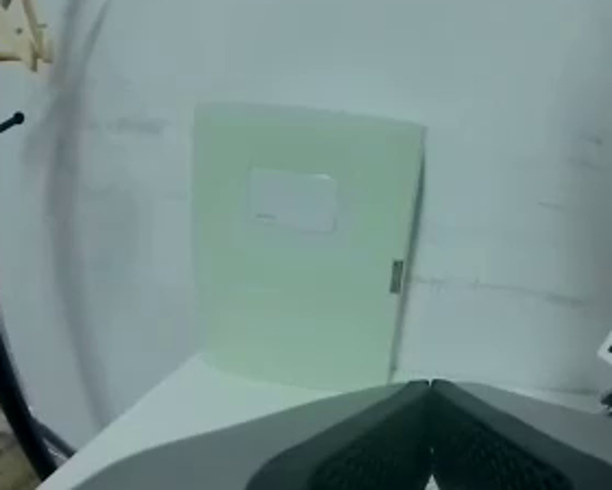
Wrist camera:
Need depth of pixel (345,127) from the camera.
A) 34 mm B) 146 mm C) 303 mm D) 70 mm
C
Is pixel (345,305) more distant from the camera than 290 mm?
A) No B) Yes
B
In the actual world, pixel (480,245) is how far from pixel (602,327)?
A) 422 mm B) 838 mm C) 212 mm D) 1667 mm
C
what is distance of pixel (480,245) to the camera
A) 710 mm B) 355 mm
B
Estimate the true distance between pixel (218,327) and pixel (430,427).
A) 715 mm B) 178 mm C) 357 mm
C
